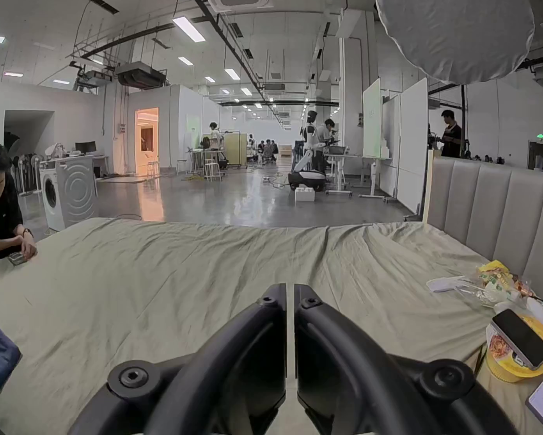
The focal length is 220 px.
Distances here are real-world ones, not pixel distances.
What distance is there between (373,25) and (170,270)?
7.35 meters

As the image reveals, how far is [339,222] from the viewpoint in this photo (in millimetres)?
2558

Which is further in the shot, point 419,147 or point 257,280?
point 419,147

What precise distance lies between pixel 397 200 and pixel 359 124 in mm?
2795

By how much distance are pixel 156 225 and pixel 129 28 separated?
665.9 centimetres

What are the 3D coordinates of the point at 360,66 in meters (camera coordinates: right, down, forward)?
(2.361, -4.057, 4.718)

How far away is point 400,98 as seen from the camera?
8.846ft

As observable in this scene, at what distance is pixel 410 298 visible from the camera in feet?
1.58

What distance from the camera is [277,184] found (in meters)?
4.89

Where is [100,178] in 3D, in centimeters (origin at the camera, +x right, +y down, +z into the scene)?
(-555.1, -106.1, 576.4)

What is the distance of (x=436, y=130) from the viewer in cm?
656.7

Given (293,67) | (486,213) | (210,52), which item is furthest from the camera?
(293,67)

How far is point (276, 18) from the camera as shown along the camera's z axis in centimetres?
472.1

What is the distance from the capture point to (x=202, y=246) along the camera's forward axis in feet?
2.74

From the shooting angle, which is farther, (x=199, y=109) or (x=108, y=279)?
(x=199, y=109)

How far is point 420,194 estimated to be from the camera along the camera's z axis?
2270mm

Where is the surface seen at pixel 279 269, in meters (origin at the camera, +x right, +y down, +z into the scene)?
(0.022, 0.162, 0.683)

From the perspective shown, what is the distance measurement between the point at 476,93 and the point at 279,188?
26.825ft

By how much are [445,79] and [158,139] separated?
7543 mm

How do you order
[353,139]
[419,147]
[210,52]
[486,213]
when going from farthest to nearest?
[210,52] → [353,139] → [419,147] → [486,213]

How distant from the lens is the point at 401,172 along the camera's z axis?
9.560 feet

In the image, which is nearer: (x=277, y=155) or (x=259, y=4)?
(x=259, y=4)

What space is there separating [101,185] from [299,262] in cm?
669.2
